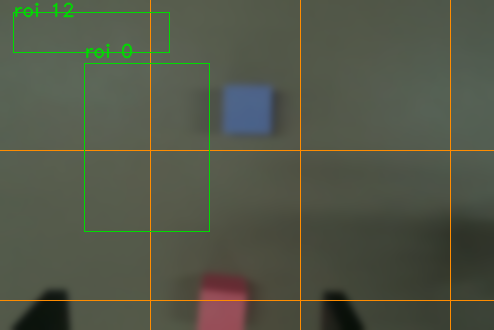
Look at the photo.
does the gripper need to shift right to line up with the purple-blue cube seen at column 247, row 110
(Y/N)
Y
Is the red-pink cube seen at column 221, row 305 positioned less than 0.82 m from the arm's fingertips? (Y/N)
Y
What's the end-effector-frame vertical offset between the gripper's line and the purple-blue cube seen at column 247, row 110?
up 0.083 m
